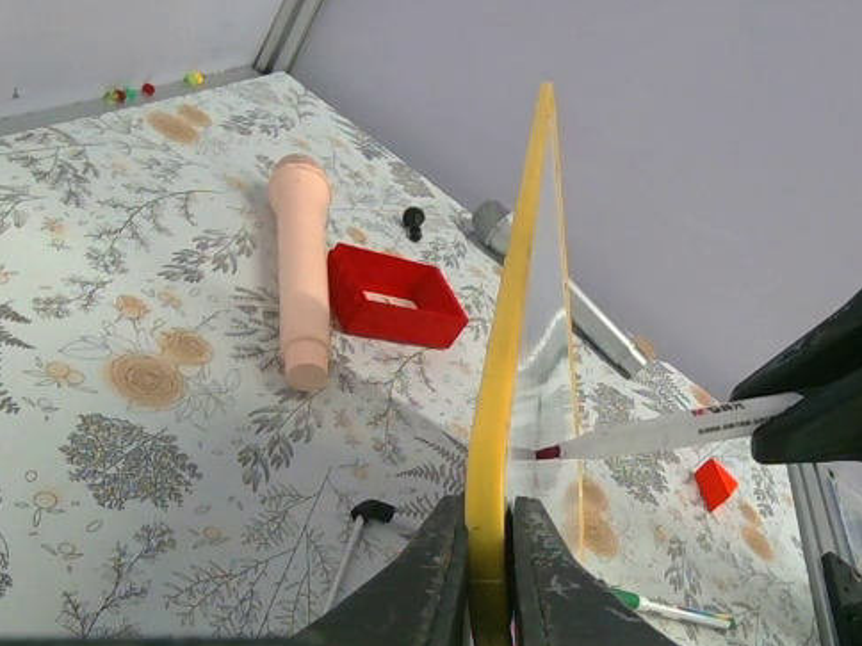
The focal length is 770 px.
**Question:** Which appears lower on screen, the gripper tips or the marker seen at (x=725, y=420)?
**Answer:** the gripper tips

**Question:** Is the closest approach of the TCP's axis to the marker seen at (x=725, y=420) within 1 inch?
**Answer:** no

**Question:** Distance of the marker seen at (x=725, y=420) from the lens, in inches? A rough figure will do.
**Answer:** 8 inches

